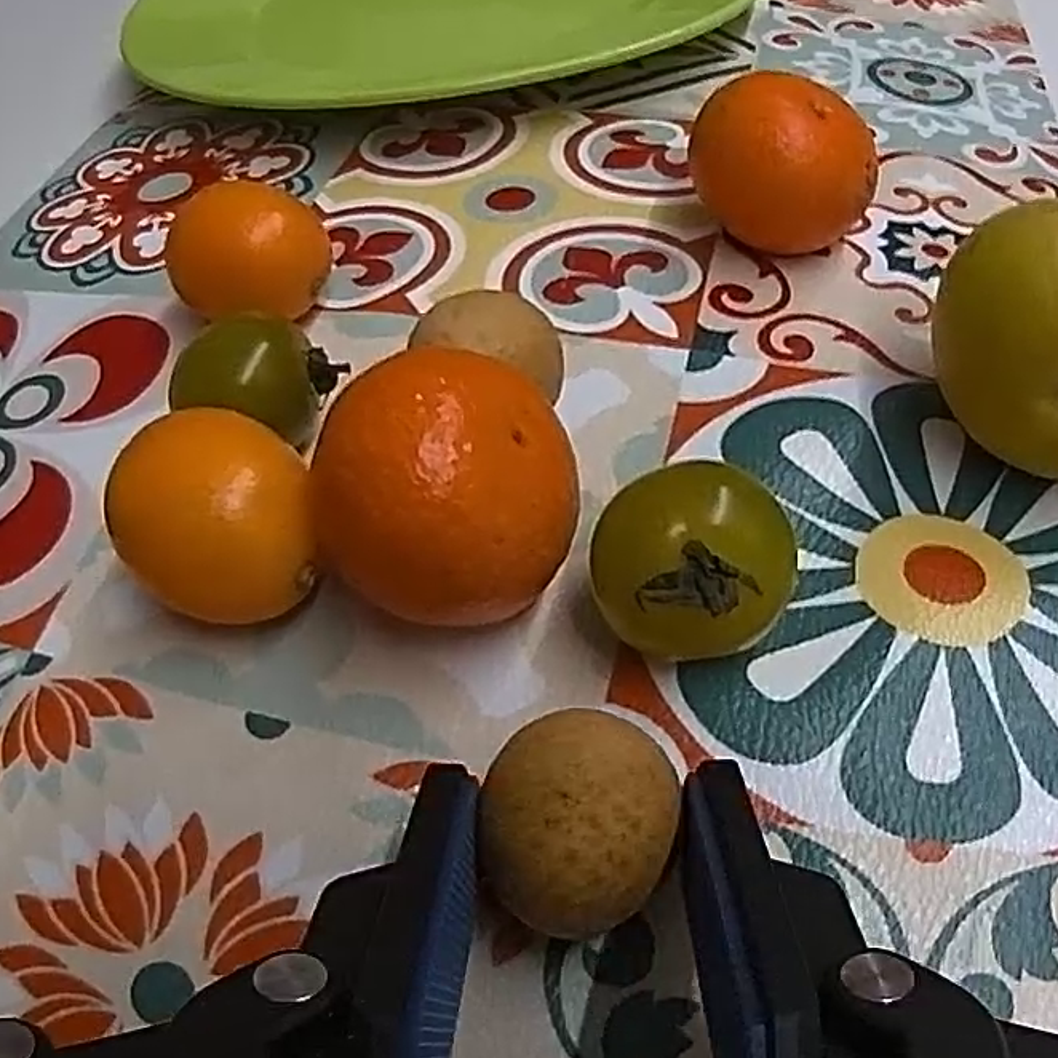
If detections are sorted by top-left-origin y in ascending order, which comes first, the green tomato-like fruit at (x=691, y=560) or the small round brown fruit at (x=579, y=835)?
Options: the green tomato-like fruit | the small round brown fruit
the green tomato-like fruit
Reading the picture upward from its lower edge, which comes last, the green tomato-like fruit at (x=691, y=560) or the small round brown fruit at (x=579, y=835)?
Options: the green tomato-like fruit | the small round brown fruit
the green tomato-like fruit
